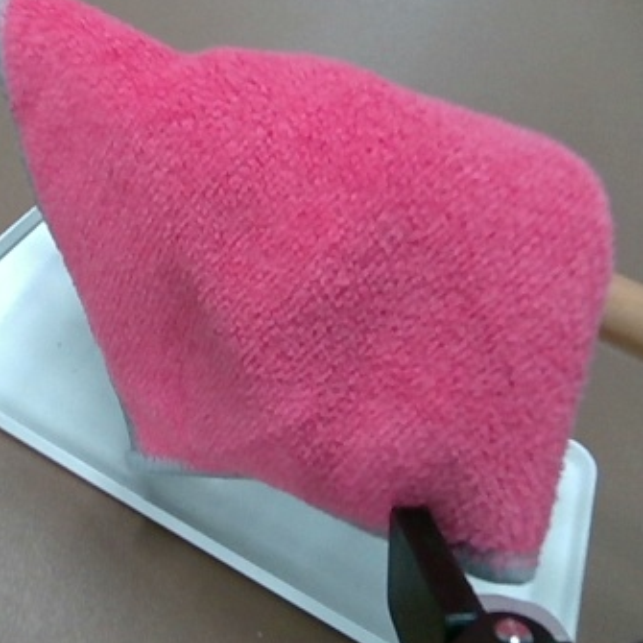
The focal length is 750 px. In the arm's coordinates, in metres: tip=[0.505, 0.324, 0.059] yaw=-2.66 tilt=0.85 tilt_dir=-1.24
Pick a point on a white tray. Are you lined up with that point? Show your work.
White tray: pixel (2, 338)
Where the gripper would land if it went straight down: (146, 617)
Offset right in the image ≈ -0.057 m
Offset up in the image ≈ 0.093 m
Image right, in the arm's axes = (cos(yaw), sin(yaw)) = (cos(-2.66), sin(-2.66)) = (-0.886, -0.463)
Image up, in the arm's axes = (-sin(yaw), cos(yaw)) = (0.463, -0.886)
Move = offset right · image right + offset up · image up = -0.057 · (-0.886, -0.463) + 0.093 · (0.463, -0.886) = (0.094, -0.056) m
New position = tip + move = (0.505, 0.324) + (0.094, -0.056) = (0.599, 0.268) m
Length of the move = √(0.094² + (-0.056)²) = 0.109 m
Lined up (within 0.02 m)? 0.109 ≥ 0.02, so no
